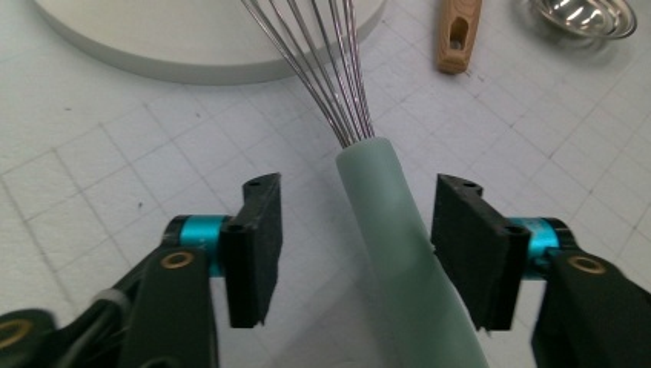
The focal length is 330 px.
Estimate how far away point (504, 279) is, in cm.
6.8
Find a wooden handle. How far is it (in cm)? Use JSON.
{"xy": [459, 48], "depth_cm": 17.8}
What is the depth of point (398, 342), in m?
0.11
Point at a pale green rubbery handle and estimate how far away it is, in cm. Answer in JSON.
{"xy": [436, 342], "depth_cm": 8.5}
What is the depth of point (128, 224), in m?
0.12
